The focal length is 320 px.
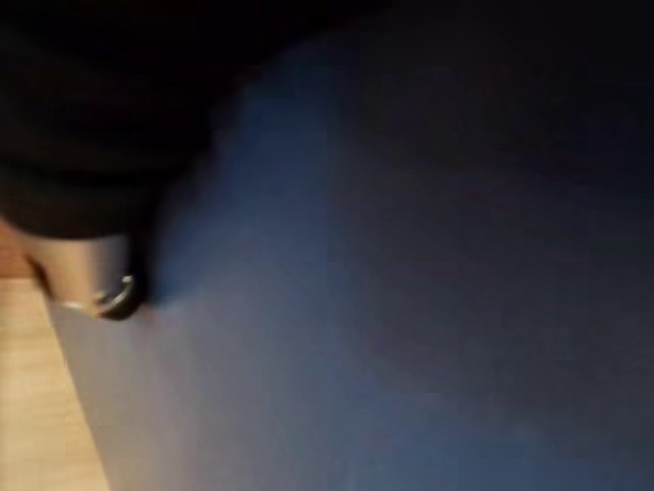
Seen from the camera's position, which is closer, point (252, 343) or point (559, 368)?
point (559, 368)

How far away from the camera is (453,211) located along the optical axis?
8.8 centimetres

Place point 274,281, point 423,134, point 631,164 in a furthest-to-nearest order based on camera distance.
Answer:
point 274,281
point 423,134
point 631,164

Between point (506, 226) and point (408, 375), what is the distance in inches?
2.14

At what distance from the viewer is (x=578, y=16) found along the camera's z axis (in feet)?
0.213

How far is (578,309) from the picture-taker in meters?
0.073

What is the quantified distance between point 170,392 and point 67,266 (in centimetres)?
10.5

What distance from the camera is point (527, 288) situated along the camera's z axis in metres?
0.079

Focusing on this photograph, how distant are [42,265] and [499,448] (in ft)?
0.742

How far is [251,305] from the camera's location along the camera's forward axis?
15.2 centimetres

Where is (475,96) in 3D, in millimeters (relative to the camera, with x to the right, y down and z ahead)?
(40, -41, 80)

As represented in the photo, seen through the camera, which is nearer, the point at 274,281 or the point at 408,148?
the point at 408,148

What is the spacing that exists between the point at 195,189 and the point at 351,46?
102 mm

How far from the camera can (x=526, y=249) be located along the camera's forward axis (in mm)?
78

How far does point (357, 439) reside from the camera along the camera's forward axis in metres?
0.123

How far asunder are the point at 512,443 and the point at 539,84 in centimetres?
8.9

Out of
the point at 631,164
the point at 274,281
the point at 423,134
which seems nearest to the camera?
the point at 631,164

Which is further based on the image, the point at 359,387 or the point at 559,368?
the point at 359,387

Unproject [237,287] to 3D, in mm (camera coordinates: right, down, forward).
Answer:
(-36, 13, 157)

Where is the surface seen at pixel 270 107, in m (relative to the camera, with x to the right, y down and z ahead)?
(-0.016, -0.059, 0.124)

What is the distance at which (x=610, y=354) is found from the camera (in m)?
0.071

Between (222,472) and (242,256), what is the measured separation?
13.8 centimetres

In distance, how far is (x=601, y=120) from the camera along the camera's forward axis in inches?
2.58
